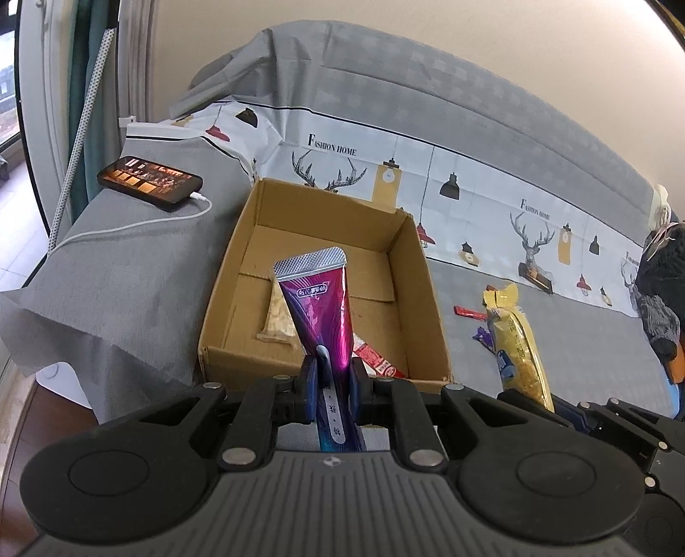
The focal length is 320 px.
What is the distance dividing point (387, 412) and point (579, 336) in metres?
0.842

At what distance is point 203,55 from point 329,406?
1.039 meters

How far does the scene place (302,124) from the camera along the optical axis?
0.670 meters

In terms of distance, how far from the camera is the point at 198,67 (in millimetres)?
752

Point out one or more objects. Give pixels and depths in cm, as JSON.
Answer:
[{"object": "phone", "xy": [150, 184], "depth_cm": 36.3}, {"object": "open cardboard box", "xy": [376, 318], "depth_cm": 51.0}, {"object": "yellow pack", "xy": [518, 351], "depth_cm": 15.6}, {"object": "purple snack pouch", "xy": [320, 306], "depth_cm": 15.2}, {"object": "pale cracker pack", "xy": [278, 319], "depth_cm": 42.1}, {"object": "red wrapper", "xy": [374, 360], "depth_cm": 43.6}]

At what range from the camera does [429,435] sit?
0.220 ft

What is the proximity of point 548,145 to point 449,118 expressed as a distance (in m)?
0.338

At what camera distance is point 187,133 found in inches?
18.34

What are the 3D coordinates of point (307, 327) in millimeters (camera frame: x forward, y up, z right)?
(152, -20, -13)

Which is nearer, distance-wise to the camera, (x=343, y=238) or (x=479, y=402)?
(x=479, y=402)

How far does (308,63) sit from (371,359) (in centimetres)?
65.1

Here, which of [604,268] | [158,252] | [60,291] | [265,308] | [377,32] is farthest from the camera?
[604,268]

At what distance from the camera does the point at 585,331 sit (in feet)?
2.209

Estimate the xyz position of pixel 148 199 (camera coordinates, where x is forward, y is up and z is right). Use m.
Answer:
(0.351, 0.112, -0.240)

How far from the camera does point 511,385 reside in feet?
0.524

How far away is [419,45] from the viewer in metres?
0.611

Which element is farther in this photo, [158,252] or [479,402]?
[158,252]

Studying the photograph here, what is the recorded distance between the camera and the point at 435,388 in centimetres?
33.2
